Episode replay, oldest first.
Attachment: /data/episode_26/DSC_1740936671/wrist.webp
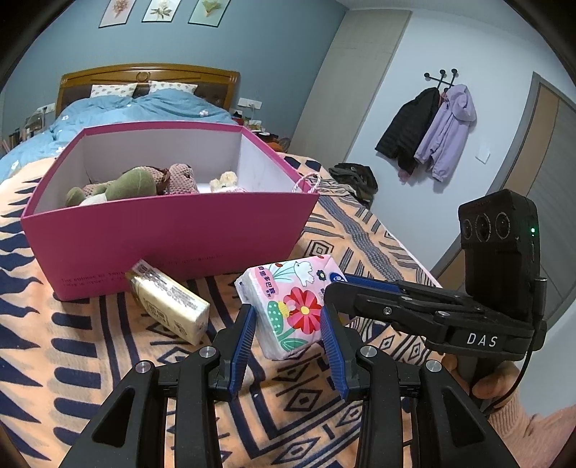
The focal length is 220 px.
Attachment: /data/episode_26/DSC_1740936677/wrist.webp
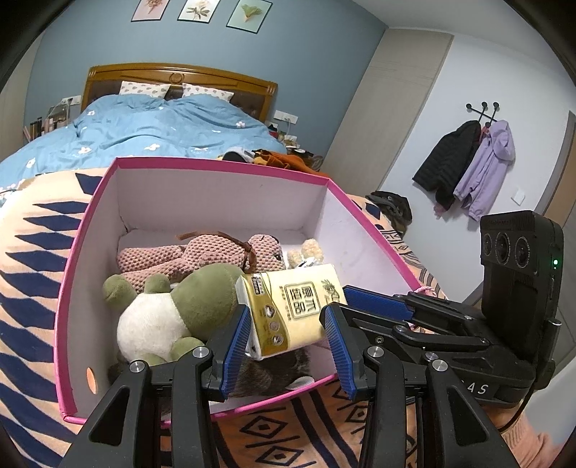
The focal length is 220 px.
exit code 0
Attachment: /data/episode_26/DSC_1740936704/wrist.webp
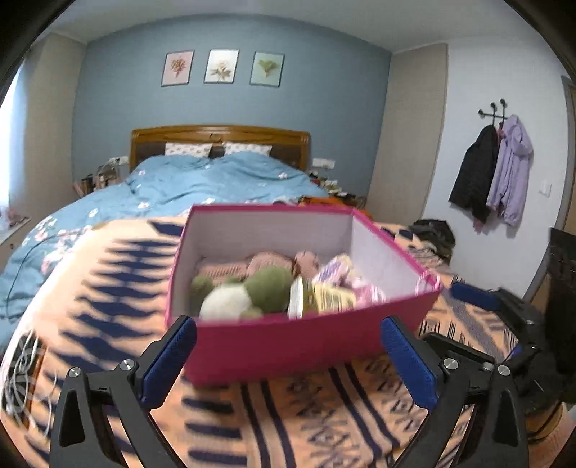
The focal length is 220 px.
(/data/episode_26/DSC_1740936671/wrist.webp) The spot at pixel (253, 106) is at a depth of 1878 millimetres.
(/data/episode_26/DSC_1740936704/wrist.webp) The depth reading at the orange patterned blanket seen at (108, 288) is 268 millimetres.
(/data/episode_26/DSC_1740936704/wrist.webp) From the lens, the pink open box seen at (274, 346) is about 174 millimetres away.
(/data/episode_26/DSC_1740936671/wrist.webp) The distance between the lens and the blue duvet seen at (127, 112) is 834 millimetres.
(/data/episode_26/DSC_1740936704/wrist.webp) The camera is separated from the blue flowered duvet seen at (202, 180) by 1179 millimetres.
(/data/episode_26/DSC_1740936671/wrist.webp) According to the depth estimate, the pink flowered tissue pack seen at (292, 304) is 123 millimetres from the camera.
